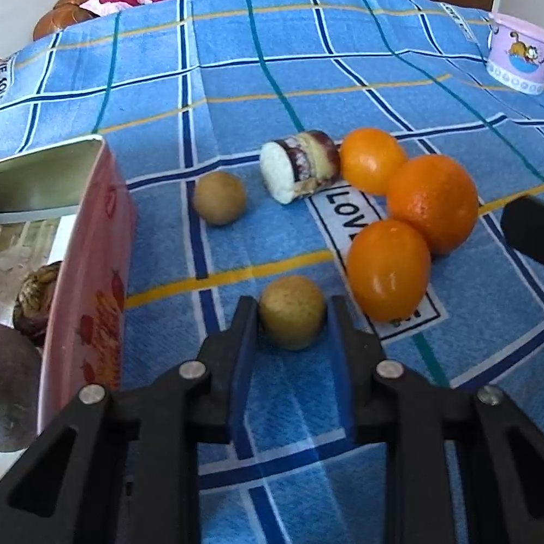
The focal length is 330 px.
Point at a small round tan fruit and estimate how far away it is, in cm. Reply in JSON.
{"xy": [293, 319], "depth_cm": 11.1}
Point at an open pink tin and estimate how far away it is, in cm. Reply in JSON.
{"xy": [93, 286], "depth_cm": 10.5}
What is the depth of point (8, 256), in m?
0.142
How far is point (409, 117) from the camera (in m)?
0.243
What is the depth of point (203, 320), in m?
0.128
